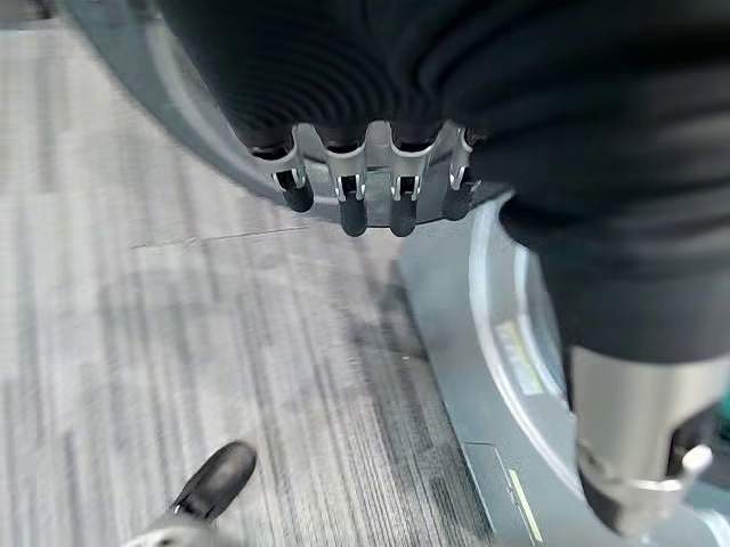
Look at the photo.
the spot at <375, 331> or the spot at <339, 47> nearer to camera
The spot at <339, 47>

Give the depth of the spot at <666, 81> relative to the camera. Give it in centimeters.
4.0 cm

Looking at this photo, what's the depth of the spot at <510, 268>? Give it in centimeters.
41.9 cm

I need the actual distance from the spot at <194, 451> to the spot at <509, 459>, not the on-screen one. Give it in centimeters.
42.7 cm

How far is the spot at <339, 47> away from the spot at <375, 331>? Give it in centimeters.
57.3 cm

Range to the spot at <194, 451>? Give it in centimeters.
50.4 cm

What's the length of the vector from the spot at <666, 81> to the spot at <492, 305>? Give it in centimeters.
42.1 cm

